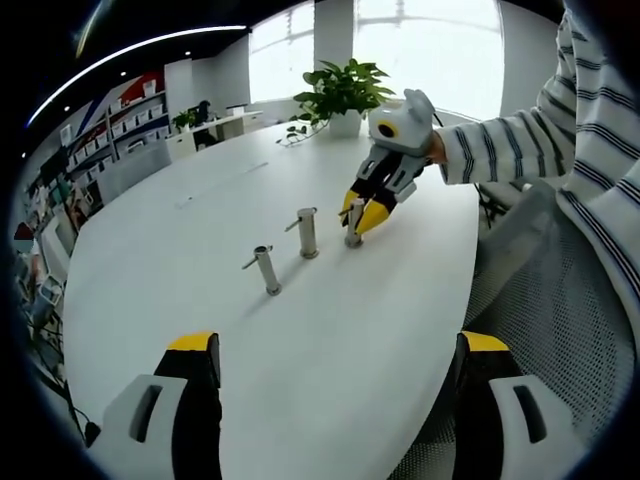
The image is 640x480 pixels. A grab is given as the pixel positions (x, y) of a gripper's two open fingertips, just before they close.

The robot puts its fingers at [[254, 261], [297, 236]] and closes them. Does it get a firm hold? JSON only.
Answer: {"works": false, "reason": "slips"}

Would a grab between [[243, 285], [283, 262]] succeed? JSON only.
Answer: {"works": true}

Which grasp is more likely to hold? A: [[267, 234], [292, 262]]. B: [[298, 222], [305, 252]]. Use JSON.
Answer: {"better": "B", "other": "blocked"}

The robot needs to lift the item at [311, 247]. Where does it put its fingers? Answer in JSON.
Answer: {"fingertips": [[292, 232], [317, 239]]}

